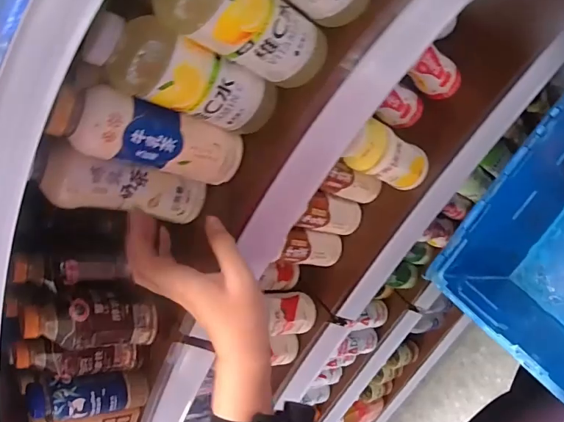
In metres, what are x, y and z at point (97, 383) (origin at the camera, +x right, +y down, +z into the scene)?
(-0.248, 0.192, 0.507)

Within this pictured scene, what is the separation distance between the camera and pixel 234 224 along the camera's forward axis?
468 millimetres

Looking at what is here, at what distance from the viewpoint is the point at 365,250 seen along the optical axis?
0.71m

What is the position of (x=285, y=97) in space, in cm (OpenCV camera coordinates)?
(-0.2, -11.0, 43.9)

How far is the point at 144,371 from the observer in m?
0.56

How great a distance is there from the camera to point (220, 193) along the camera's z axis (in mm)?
492

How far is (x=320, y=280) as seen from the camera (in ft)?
2.49

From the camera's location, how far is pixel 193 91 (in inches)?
14.55

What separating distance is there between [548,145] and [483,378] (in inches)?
37.35

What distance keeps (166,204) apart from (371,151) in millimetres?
257

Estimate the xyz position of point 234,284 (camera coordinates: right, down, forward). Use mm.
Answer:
(-42, 60, 381)

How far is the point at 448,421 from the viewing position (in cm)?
135.4

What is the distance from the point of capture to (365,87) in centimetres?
39.1

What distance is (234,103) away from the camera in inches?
15.92

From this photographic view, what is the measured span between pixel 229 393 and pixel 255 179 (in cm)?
20.0
